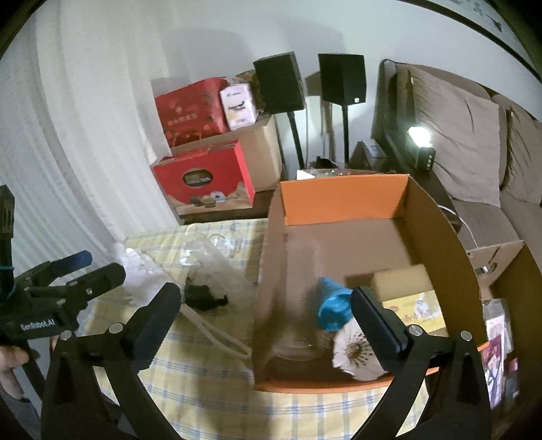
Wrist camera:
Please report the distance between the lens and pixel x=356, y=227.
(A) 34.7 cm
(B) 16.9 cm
A
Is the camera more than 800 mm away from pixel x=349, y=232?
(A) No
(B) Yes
A
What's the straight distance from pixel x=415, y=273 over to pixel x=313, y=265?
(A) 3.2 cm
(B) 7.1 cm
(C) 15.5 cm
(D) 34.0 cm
C
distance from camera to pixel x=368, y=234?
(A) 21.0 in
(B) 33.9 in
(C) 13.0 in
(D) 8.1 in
C
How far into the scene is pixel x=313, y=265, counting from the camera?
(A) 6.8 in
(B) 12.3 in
B
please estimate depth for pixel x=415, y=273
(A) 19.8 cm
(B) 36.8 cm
A
